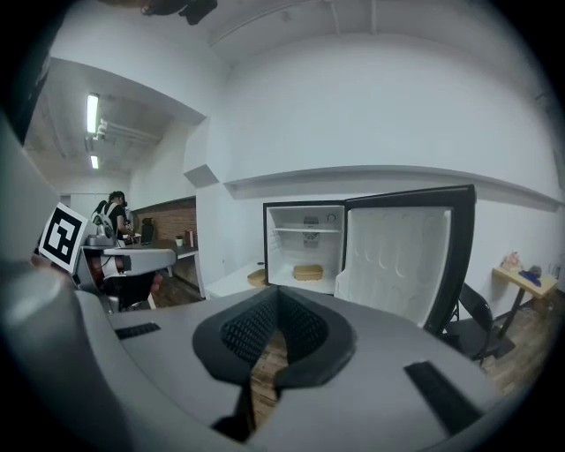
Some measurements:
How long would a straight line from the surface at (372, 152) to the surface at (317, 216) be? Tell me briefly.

Estimated: 53.2 cm.

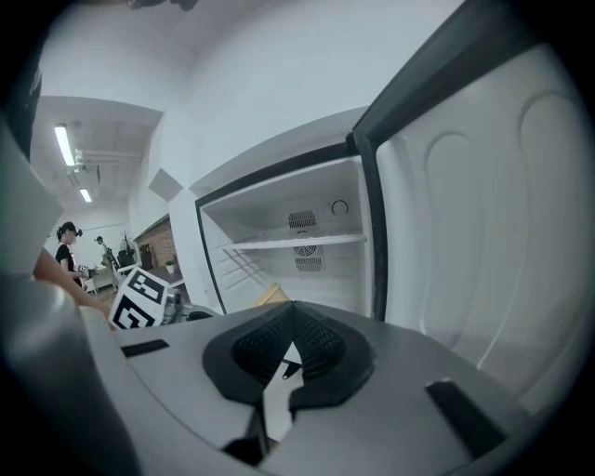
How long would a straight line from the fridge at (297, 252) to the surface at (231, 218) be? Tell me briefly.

Estimated: 23.3 cm.

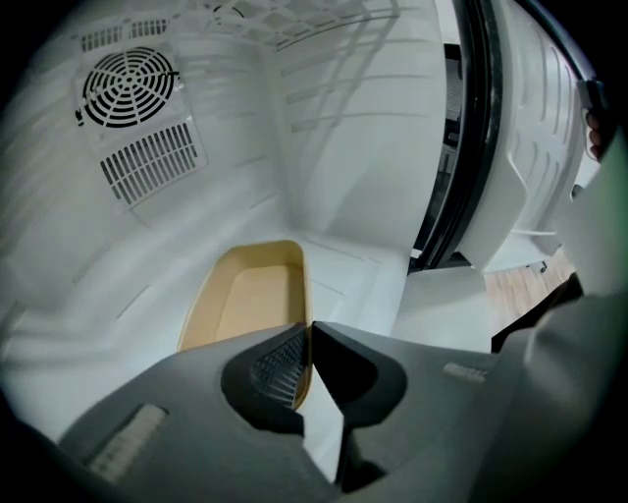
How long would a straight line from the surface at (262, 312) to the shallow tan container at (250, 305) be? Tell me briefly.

Estimated: 1.8 cm.

